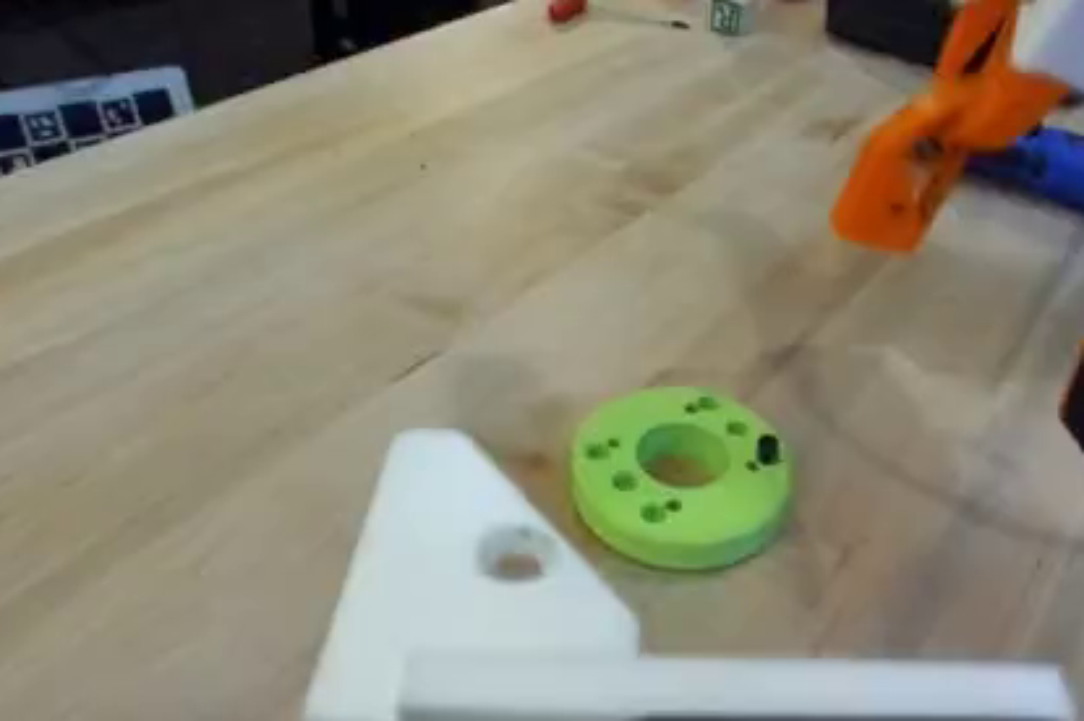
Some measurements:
### Can I get the width of the green disc in inches?
3.4

